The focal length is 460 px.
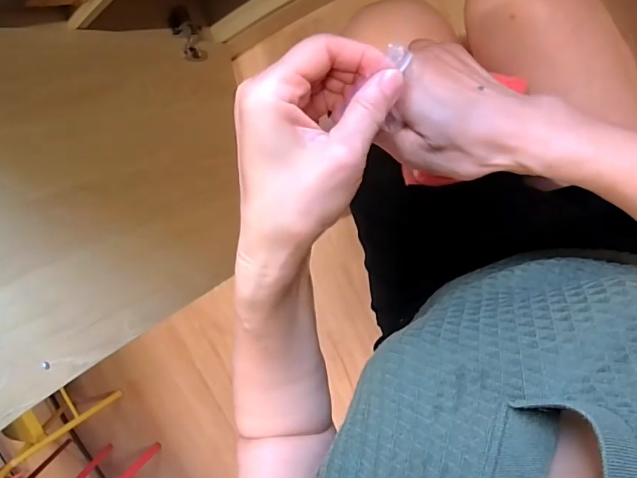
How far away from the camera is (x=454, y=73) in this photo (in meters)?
0.252

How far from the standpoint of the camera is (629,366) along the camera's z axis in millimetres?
180

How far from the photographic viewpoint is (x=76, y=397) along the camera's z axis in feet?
4.732

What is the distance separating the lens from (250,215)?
9.15 inches

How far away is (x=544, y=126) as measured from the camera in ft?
0.769

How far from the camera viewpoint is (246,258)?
0.246 meters

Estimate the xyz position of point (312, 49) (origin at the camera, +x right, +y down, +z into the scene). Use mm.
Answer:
(-7, -94, 215)

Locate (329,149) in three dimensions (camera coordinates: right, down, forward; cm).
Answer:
(0.5, -4.2, 21.2)

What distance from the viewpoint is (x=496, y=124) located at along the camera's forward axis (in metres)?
0.238

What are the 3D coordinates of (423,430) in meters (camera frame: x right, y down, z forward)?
(0.050, 0.098, 0.213)

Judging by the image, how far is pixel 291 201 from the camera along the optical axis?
21.9 cm

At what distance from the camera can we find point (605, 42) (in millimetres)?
291
